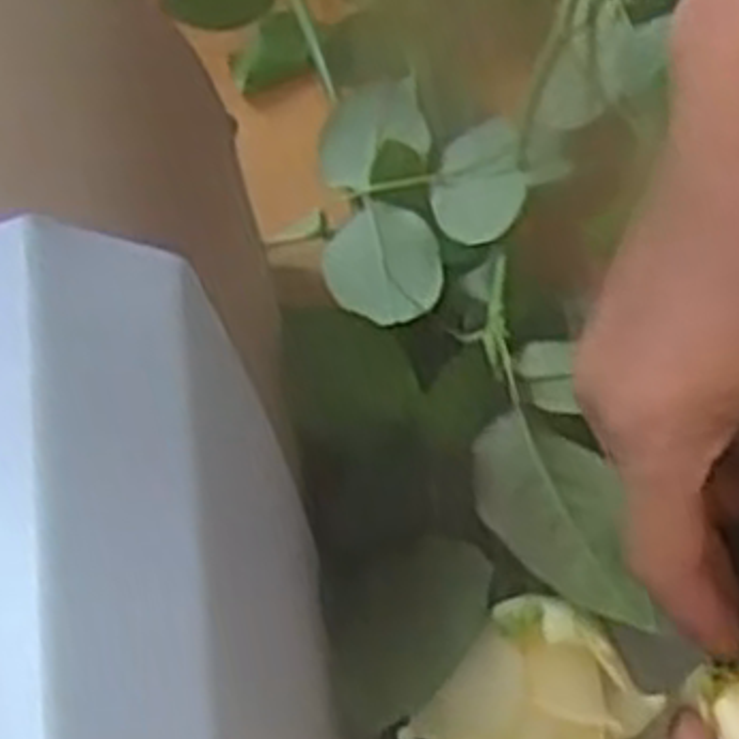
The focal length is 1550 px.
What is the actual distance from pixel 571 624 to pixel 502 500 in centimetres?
4.3

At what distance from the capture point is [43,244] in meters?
0.308

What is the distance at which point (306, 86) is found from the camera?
602 mm

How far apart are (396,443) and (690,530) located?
9.5 centimetres

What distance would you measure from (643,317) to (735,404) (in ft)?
0.109

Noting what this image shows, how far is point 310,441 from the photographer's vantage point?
45.6cm

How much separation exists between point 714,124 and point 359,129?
0.189 meters

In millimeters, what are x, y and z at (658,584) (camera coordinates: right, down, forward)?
(80, 59, 419)

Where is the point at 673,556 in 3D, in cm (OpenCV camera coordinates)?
(8.3, 5.1, 41.4)

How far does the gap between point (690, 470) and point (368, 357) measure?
4.04 inches

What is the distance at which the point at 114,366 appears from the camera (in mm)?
310

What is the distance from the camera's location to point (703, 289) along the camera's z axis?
1.294 ft

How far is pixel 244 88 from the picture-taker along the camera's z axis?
60.3 centimetres

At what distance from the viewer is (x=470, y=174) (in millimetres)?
537

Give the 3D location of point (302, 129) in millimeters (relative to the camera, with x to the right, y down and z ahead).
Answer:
(-25, -91, 611)

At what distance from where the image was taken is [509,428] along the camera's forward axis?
0.460 m

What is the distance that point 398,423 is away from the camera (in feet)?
1.509
